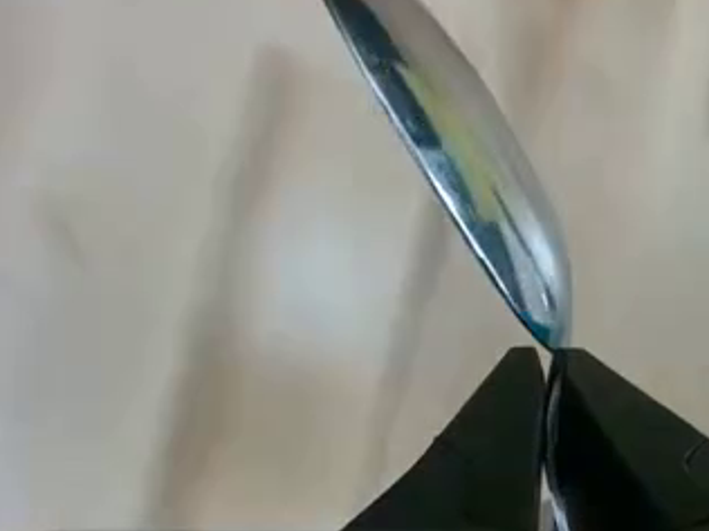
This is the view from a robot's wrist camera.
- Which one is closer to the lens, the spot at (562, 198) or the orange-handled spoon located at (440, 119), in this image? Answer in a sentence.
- Of the two, the spot at (562, 198) and the orange-handled spoon located at (440, 119), the one nearest the camera is the orange-handled spoon located at (440, 119).
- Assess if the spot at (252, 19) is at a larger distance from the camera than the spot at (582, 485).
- Yes.
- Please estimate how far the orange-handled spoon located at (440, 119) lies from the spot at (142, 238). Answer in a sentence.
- A straight line from the orange-handled spoon located at (440, 119) to the spot at (142, 238) would be 93 mm long.
